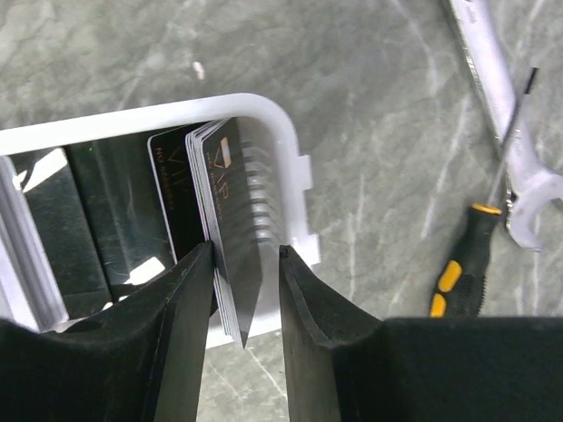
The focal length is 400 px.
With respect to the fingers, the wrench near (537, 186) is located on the right.
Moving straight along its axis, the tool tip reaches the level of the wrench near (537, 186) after 71 mm.
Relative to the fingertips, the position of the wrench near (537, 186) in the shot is higher.
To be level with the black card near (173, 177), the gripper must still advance 42 mm.
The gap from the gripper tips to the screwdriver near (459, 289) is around 144 mm.
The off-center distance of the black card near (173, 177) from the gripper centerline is 33 mm to the left.
